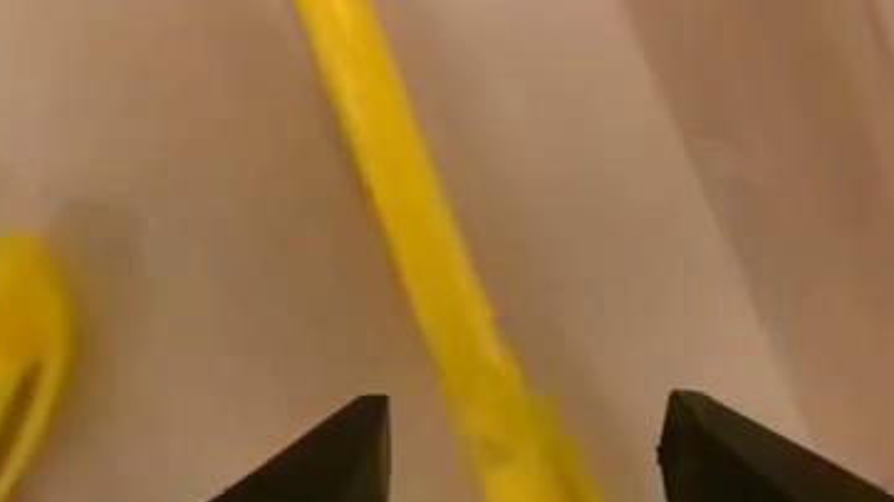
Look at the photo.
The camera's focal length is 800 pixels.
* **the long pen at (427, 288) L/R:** Left
